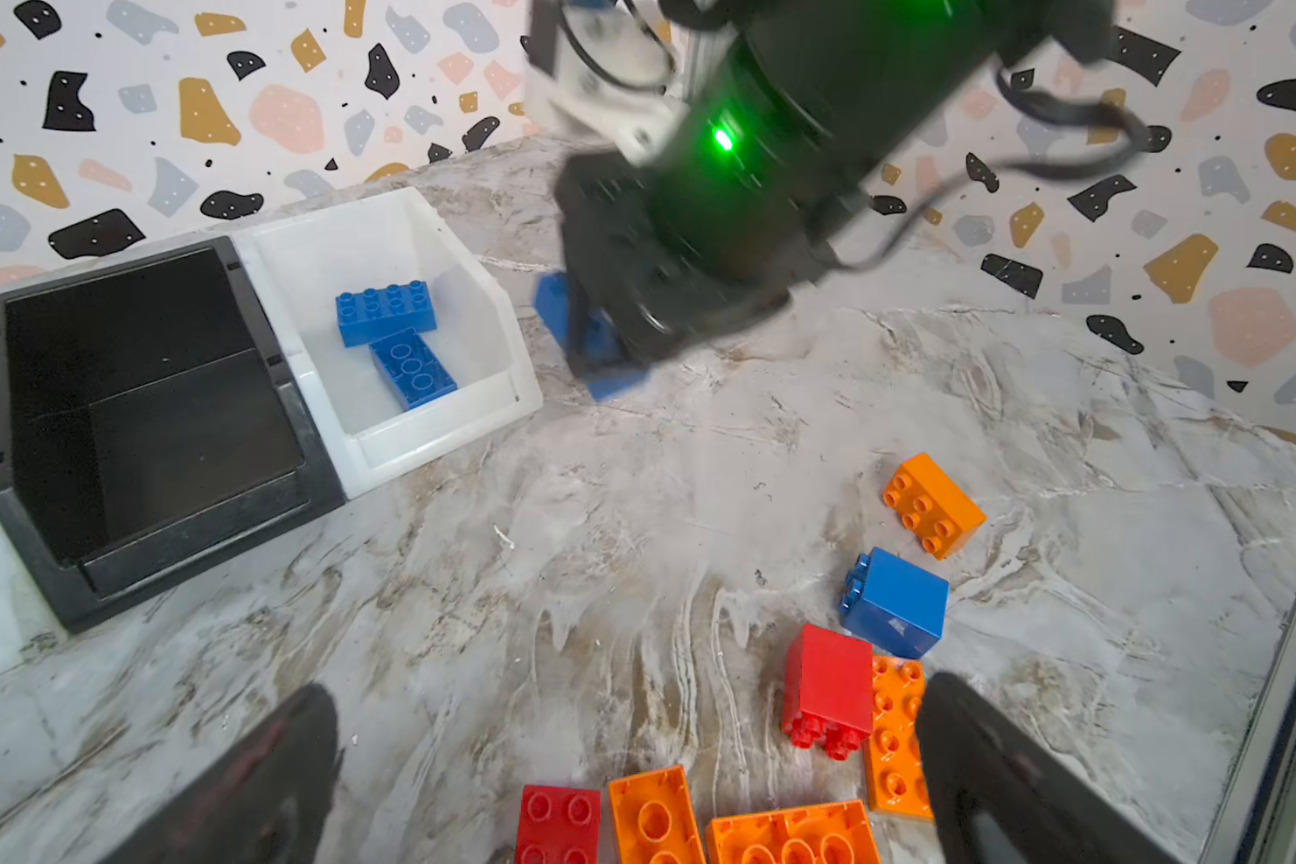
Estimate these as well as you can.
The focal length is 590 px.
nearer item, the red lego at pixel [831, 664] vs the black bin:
the red lego
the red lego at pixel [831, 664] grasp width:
1.5 inches
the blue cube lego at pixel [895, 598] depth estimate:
11.5 inches
